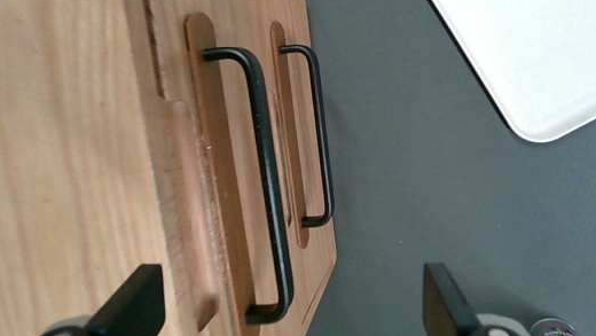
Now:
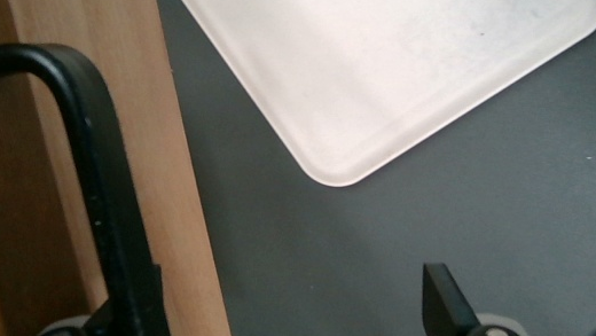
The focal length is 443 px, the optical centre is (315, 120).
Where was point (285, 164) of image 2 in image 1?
[493, 124]
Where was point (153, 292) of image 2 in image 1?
on the gripper
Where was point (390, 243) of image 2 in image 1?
[574, 191]
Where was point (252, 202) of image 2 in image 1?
[459, 154]
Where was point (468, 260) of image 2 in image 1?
out of view
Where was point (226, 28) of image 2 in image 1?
[457, 14]
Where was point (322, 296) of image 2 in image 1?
[510, 233]
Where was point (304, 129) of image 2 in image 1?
[513, 96]
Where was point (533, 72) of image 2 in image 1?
out of view
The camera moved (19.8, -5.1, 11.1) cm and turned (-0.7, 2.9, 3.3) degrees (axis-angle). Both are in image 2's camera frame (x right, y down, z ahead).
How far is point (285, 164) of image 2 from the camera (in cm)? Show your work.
Same point in image 1: (493, 124)
Lens distortion: small
Without the rotation = (493, 124) rotated by (0.7, -2.9, -3.3) degrees = (467, 109)
Disparity in x = 467 - 285 = 182 px
Pixels from centre = 467 - 315 = 152 px
Depth = (focal length · move right - pixels from centre · move ahead) / disparity = (443 · 19.8 - 152 · 11.1) / 182 = (8771.4 - 1687.2) / 182 = 7084.2 / 182 = 38.9 cm
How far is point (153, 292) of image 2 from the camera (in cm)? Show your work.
Same point in image 1: it moves with the camera, so can't triangulate
Depth ≈ 11.3 cm
